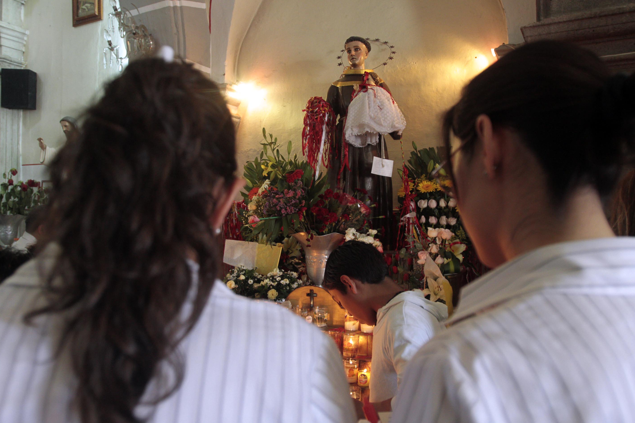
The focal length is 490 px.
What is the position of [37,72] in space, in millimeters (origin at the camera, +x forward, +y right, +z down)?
(7665, -4388, -2191)

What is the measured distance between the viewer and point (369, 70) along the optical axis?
13.9 ft

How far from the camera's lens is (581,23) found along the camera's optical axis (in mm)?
2418

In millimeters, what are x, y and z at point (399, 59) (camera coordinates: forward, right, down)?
(4954, 839, -1550)

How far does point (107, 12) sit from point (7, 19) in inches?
72.0

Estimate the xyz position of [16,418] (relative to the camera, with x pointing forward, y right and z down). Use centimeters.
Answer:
(52, -32, 22)

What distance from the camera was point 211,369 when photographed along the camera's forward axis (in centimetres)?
56

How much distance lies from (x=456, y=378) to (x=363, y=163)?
3.61 metres

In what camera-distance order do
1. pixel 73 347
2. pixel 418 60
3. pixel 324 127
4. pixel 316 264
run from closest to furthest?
1. pixel 73 347
2. pixel 316 264
3. pixel 324 127
4. pixel 418 60

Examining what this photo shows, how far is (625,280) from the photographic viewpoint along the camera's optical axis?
58cm

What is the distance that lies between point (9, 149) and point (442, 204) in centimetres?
720

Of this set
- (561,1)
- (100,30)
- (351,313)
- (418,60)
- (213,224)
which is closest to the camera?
(213,224)

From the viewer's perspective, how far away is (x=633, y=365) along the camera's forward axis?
21.1 inches

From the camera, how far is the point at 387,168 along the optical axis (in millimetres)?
3926

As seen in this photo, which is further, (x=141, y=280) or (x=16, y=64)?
(x=16, y=64)

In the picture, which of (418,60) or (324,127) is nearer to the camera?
(324,127)

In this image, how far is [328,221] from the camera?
3.23 meters

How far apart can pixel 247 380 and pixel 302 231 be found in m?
2.73

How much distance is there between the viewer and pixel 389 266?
3.09m

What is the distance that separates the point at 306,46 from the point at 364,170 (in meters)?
2.05

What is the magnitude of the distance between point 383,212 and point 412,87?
60.5 inches

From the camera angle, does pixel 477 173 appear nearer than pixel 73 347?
No

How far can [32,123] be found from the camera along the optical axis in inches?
304
